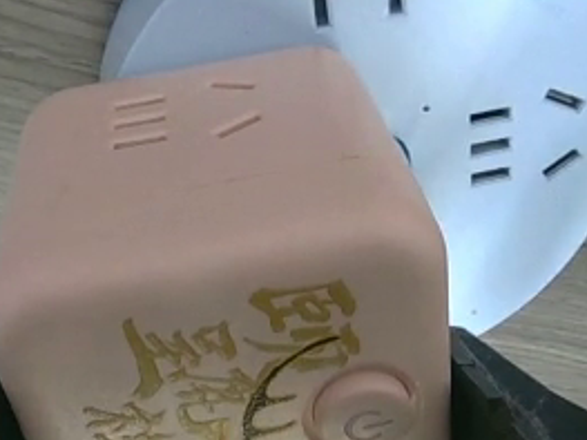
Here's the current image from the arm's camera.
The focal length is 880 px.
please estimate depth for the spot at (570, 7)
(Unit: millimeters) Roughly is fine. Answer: 151 mm
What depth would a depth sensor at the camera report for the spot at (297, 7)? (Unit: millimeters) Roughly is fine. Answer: 144 mm
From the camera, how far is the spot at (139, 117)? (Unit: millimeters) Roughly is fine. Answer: 128 mm
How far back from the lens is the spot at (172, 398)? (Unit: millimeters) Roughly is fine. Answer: 108 mm
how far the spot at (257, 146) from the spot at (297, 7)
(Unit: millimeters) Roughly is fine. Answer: 37 mm
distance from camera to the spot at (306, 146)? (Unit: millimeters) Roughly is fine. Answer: 115 mm
